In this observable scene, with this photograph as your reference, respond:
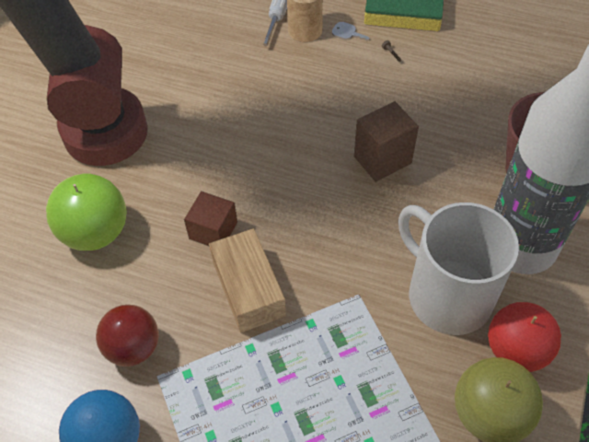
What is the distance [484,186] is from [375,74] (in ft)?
0.67

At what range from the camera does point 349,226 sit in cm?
77.0

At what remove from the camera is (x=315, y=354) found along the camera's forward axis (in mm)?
690

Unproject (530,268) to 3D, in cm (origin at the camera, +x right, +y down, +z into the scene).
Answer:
(23.4, 4.7, 72.4)

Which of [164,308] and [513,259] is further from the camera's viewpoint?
[164,308]

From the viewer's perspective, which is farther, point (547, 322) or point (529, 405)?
point (547, 322)

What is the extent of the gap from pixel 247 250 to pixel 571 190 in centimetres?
30.1

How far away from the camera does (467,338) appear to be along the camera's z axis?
2.285 ft

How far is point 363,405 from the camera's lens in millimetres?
662

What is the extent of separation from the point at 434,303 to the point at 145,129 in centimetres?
38.6

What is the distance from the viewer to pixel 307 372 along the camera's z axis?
68.0cm

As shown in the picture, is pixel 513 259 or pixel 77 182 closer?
pixel 513 259

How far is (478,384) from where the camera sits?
0.61 m

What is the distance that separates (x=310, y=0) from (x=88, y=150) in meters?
0.32

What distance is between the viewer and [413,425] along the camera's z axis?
651mm

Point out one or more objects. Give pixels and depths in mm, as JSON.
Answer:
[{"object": "cube", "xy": [210, 218], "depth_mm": 731}, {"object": "ball", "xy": [127, 335], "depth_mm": 646}]

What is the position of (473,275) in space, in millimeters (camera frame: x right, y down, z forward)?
(179, 55, 729)

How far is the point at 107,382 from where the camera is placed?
0.68 m
